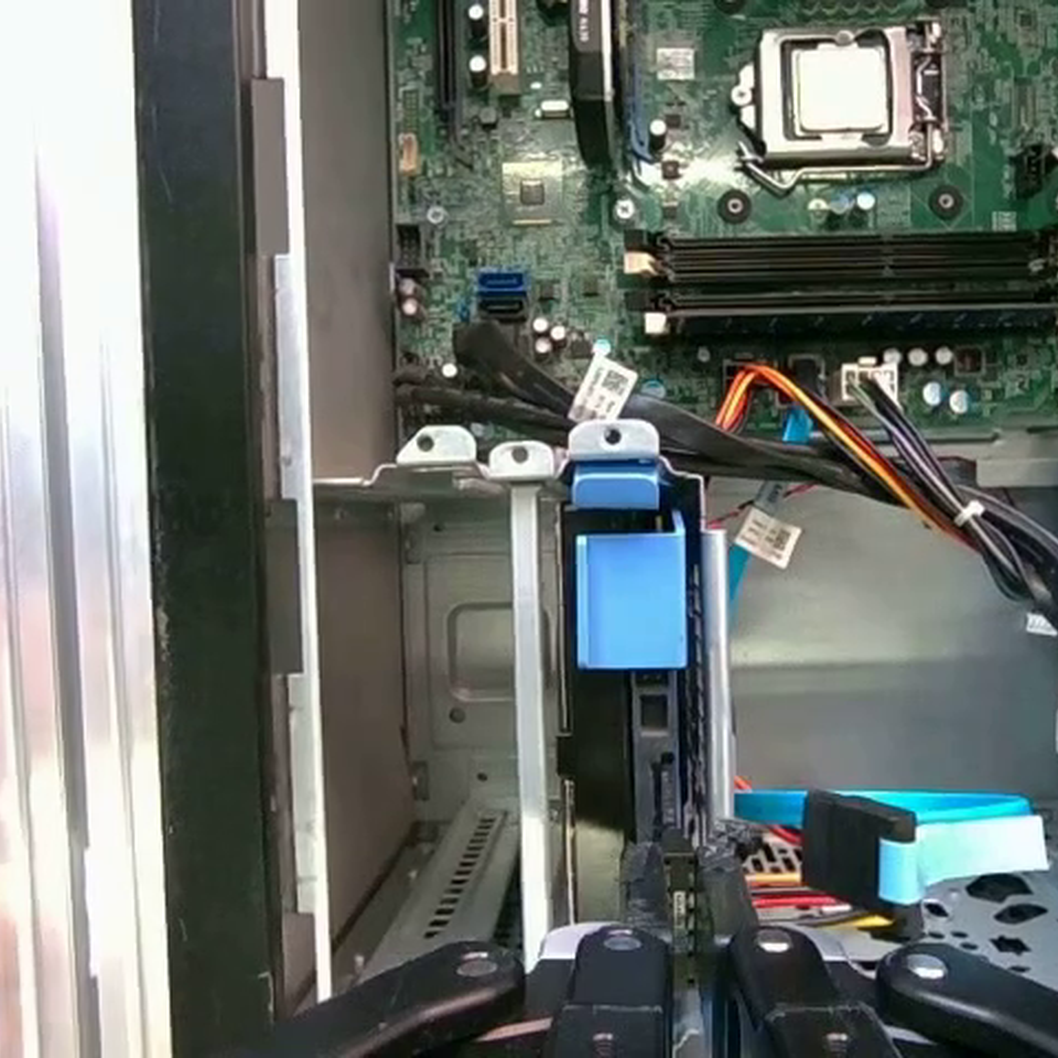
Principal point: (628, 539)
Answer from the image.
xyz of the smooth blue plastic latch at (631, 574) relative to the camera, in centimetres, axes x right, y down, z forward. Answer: 0.1, 0.7, 16.9
